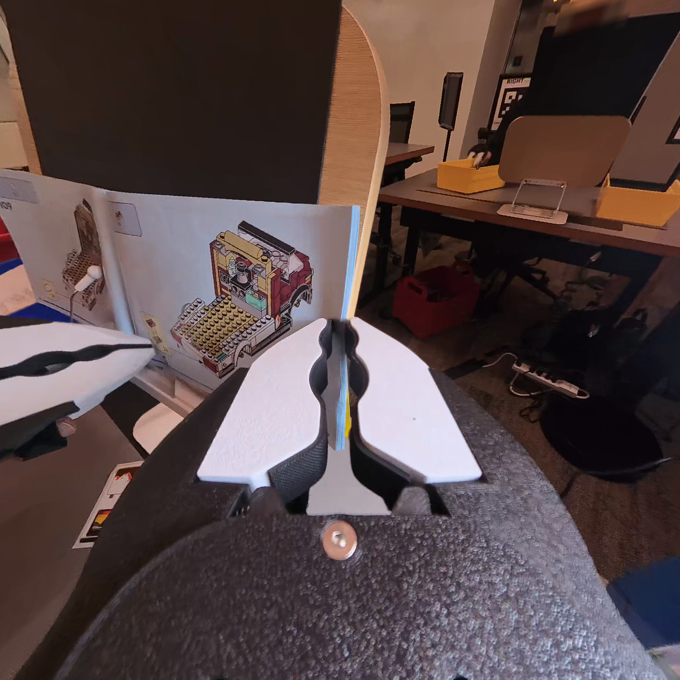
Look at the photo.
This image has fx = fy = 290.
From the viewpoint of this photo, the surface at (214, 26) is 5.0 in away.
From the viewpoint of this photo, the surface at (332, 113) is 4.7 in away.
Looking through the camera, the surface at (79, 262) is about 9.4 in away.
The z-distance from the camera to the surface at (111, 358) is 7.6 in.
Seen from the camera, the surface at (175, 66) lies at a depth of 5.6 in.
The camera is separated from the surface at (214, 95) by 5.4 in.
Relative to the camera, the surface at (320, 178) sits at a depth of 5.1 in.
